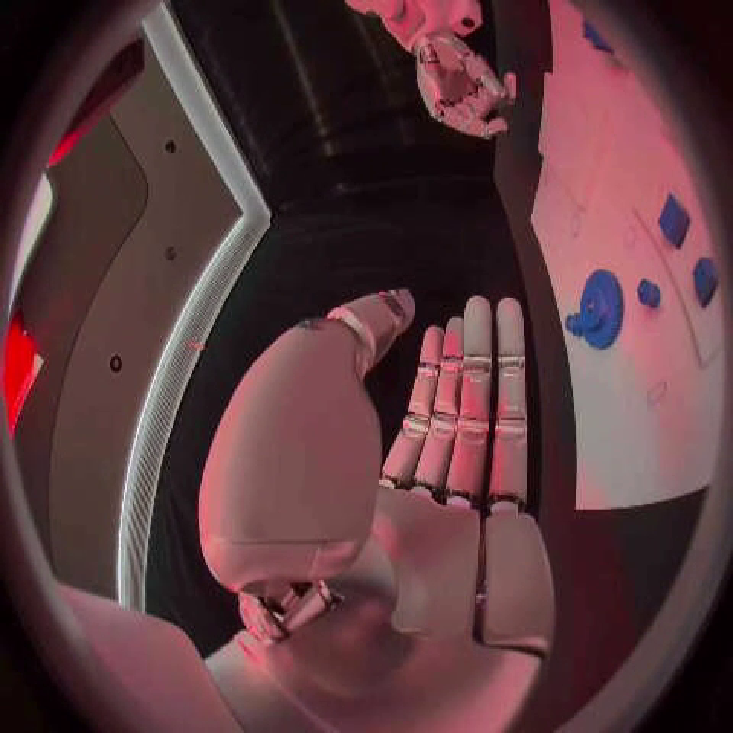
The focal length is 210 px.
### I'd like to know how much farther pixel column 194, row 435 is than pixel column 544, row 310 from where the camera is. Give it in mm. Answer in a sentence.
The offset in depth of pixel column 194, row 435 relative to pixel column 544, row 310 is 563 mm.

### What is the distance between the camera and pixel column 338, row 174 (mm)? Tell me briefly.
The depth of pixel column 338, row 174 is 1017 mm.

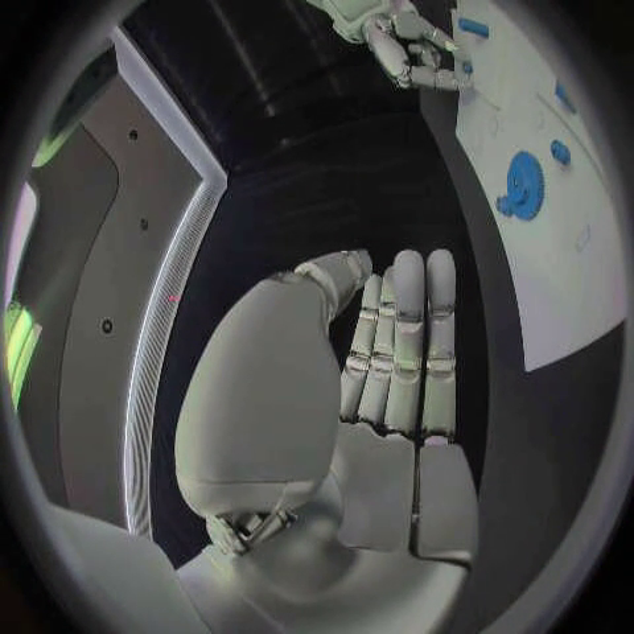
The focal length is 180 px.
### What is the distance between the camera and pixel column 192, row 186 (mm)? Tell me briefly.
The depth of pixel column 192, row 186 is 1085 mm.

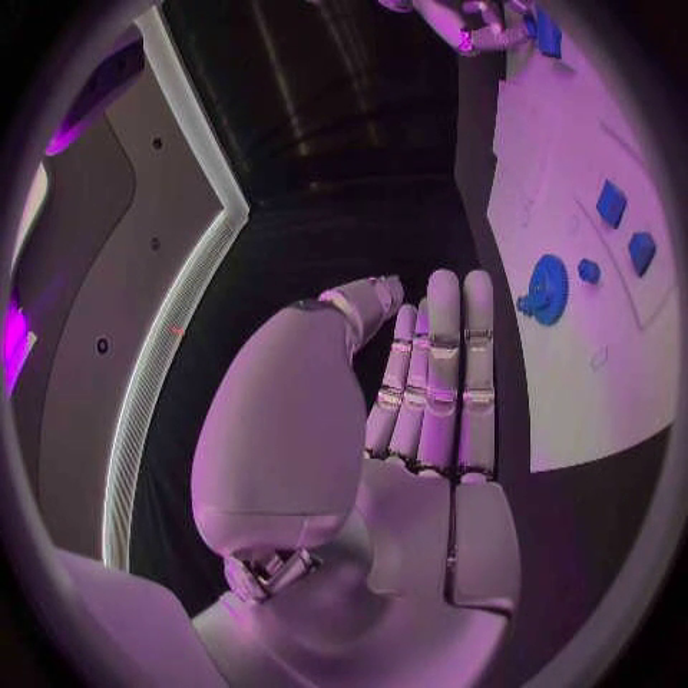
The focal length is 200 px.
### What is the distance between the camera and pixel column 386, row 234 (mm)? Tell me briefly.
The depth of pixel column 386, row 234 is 819 mm.

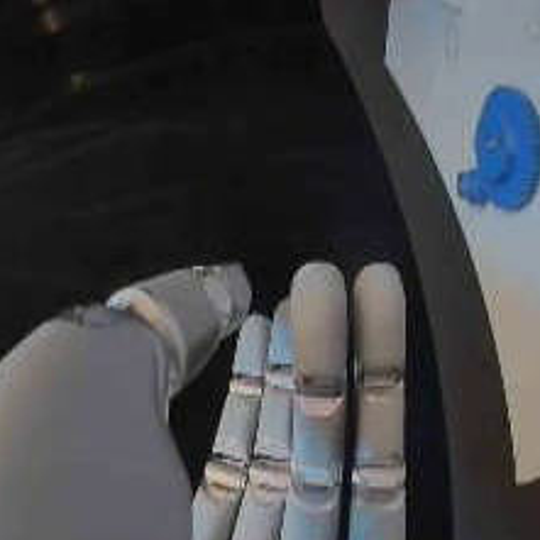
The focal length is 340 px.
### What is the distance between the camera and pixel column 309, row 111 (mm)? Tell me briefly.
The depth of pixel column 309, row 111 is 888 mm.

